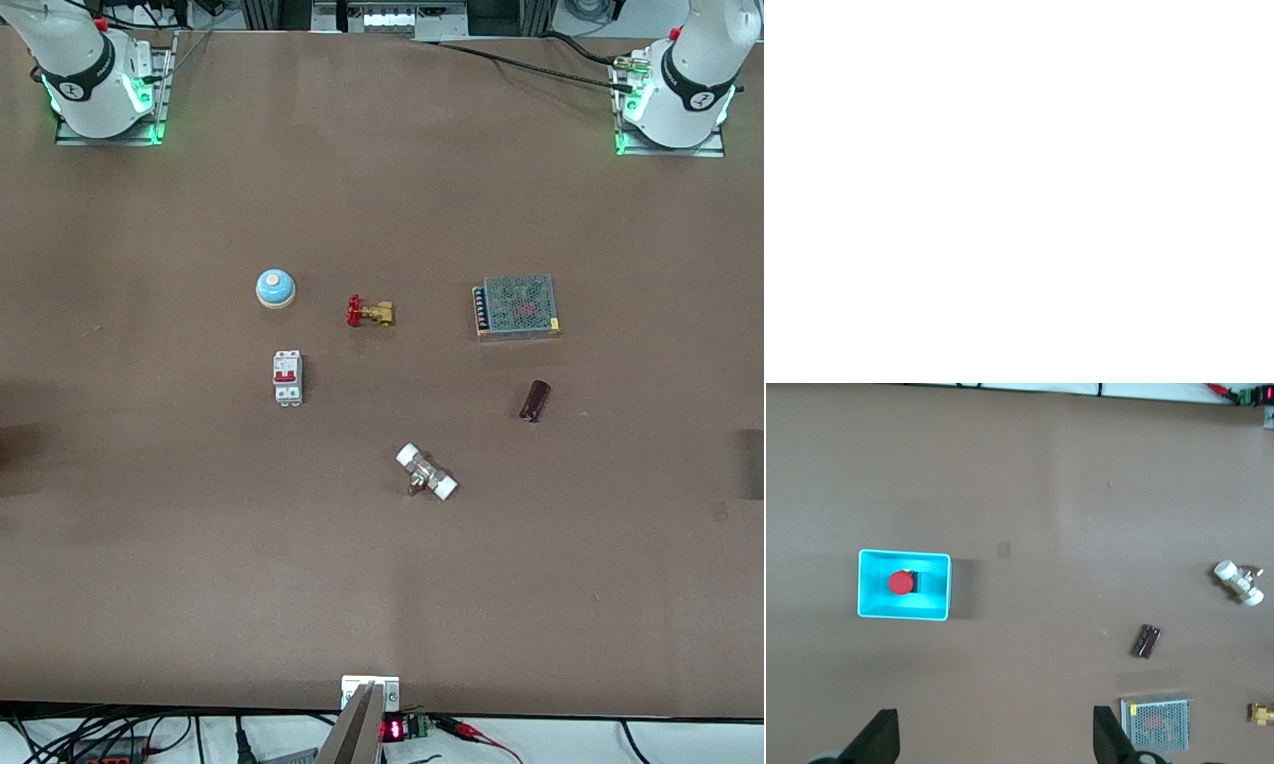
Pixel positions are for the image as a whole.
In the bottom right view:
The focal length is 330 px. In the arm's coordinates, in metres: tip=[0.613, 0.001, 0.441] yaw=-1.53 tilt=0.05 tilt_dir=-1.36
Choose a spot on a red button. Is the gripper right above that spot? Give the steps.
Red button: pixel (900, 583)
Going straight down, the gripper lands at: (1000, 605)
Offset right in the picture ≈ -0.157 m
Offset up in the picture ≈ 0.047 m
Picture right, in the arm's axes = (cos(yaw), sin(yaw)) = (cos(-1.53), sin(-1.53)) = (0.041, -0.999)
Picture up, in the arm's axes = (-sin(yaw), cos(yaw)) = (0.999, 0.041)
Move = offset right × picture right + offset up × picture up = -0.157 × (0.041, -0.999) + 0.047 × (0.999, 0.041) = (0.041, 0.159) m
New position = tip + move = (0.613, 0.001) + (0.041, 0.159) = (0.654, 0.160) m
Length of the move = √(0.041² + 0.159²) = 0.164 m
Lined up (within 0.02 m)? 0.164 ≥ 0.02, so no
